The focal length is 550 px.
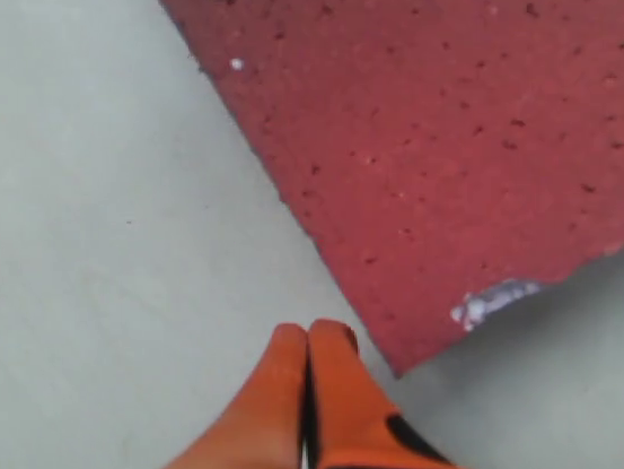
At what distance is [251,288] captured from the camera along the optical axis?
16.6 centimetres

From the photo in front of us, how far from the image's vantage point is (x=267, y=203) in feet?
0.532

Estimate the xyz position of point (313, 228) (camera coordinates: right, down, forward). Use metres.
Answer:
(0.000, -0.001, 0.112)

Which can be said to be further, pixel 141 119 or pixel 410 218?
pixel 141 119

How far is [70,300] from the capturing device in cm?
17.3

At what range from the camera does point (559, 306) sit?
0.155 meters

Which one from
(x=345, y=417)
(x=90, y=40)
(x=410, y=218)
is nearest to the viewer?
(x=345, y=417)

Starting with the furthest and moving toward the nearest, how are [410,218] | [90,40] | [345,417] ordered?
[90,40] → [410,218] → [345,417]

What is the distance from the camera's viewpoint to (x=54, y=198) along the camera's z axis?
169 millimetres

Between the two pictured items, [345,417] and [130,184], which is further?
[130,184]

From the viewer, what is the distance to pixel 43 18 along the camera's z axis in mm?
162

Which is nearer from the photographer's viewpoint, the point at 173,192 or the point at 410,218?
the point at 410,218

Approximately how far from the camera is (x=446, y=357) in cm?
16.0

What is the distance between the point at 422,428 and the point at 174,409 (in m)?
0.075

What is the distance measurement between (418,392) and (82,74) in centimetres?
13.5

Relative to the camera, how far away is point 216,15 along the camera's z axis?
110mm

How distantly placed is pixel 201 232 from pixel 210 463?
0.104m

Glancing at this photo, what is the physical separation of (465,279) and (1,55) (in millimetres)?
148

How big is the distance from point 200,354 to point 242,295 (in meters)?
0.022

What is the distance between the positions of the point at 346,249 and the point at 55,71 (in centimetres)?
11.0

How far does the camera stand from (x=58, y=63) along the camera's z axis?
163 millimetres

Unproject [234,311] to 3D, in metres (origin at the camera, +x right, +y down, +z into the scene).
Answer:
(-0.023, 0.023, 0.167)

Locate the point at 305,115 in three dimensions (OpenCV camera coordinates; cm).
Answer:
(-0.1, -2.4, 11.0)
